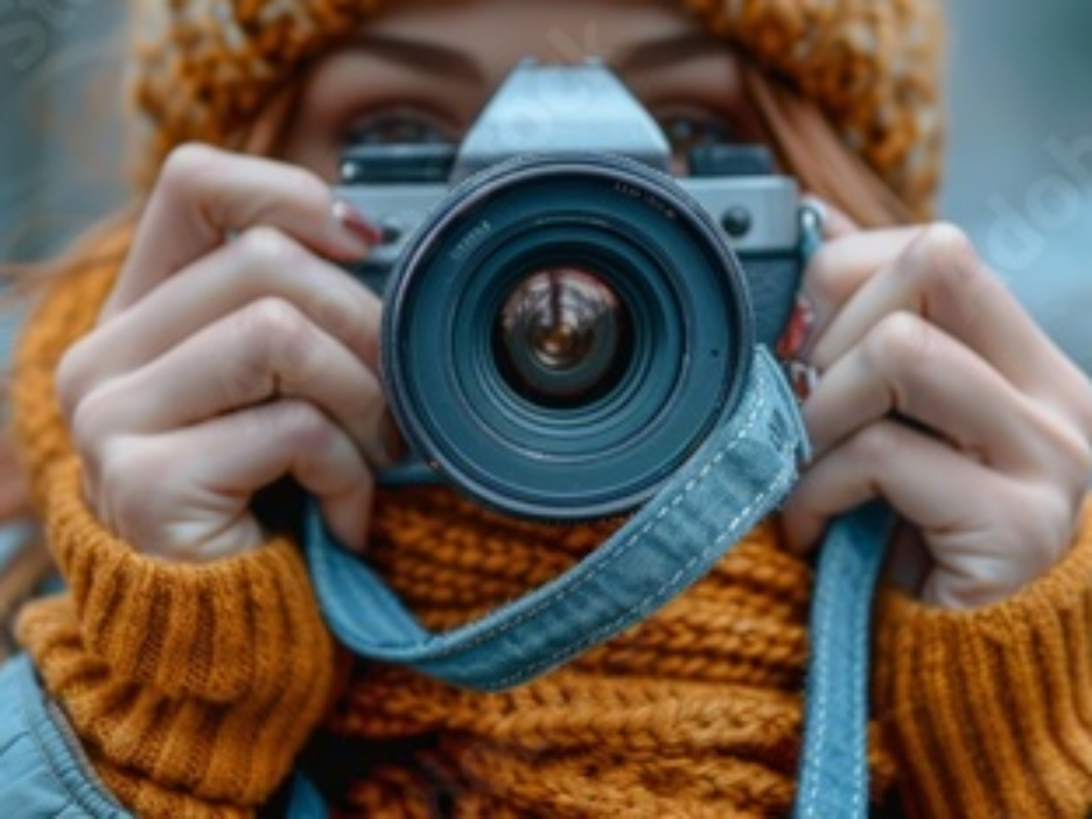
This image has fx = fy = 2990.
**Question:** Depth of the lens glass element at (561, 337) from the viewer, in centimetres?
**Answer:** Approx. 55.4 cm.

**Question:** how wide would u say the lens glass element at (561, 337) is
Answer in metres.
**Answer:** Approx. 0.026 m.

